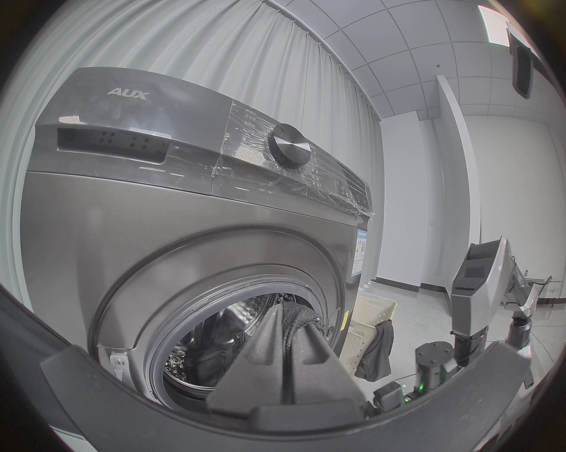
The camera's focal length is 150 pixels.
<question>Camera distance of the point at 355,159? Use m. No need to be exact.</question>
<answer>1.49</answer>
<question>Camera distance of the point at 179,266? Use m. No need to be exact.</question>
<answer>0.13</answer>
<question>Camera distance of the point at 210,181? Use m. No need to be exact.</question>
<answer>0.13</answer>
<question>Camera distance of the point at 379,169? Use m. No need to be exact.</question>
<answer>2.06</answer>
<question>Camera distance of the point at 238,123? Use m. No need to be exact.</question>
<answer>0.14</answer>
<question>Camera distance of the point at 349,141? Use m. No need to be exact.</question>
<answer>1.40</answer>
